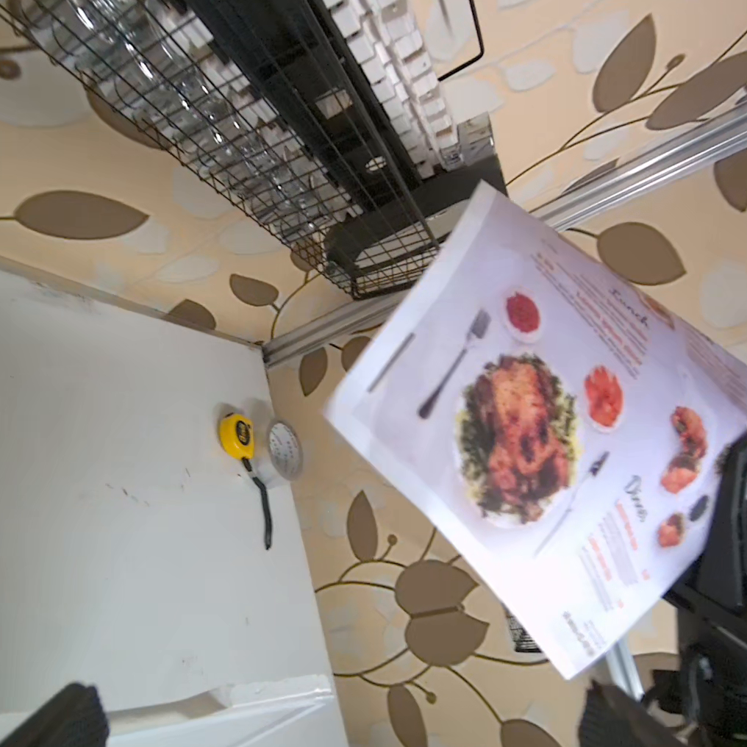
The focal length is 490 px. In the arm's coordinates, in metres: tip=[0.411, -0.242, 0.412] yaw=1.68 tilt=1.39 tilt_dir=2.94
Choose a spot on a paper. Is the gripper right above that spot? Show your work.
Paper: pixel (559, 458)
Going straight down, the gripper lands: left of the picture
Offset right in the picture ≈ 0.090 m
Offset up in the picture ≈ 0.103 m
Picture right, in the arm's axes = (cos(yaw), sin(yaw)) = (cos(1.68), sin(1.68)) = (-0.109, 0.994)
Picture up, in the arm's axes = (-sin(yaw), cos(yaw)) = (-0.994, -0.109)
Move = offset right × picture right + offset up × picture up = 0.090 × (-0.109, 0.994) + 0.103 × (-0.994, -0.109) = (-0.112, 0.078) m
Target = tip + move = (0.411, -0.242) + (-0.112, 0.078) = (0.299, -0.164) m
Distance to move = √((-0.112)² + 0.078²) = 0.136 m
Lined up (within 0.02 m)? 0.136 ≥ 0.02, so no
